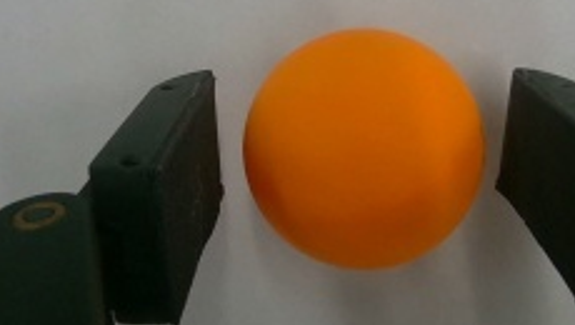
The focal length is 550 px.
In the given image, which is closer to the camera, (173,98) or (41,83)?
(173,98)

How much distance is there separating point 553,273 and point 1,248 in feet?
0.318

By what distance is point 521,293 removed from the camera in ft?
0.357

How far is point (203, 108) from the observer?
9.1 centimetres

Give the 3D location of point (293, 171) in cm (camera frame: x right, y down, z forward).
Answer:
(0.1, 0.1, 8.3)

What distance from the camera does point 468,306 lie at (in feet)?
0.362

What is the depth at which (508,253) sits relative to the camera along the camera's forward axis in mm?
109

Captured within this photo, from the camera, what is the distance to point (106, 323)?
0.059 metres

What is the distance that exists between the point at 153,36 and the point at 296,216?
0.190 ft

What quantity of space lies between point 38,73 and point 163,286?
2.87 inches

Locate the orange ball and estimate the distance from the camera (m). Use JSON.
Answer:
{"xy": [363, 151], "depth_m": 0.080}

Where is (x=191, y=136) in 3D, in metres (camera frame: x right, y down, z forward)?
(-0.014, -0.004, 0.084)

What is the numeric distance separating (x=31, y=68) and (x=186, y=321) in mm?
65

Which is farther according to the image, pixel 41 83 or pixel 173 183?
pixel 41 83

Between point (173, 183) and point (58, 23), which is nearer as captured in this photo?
point (173, 183)

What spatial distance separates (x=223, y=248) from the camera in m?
0.118

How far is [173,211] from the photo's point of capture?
7.5 cm

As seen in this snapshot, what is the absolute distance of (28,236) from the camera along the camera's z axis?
0.068 m
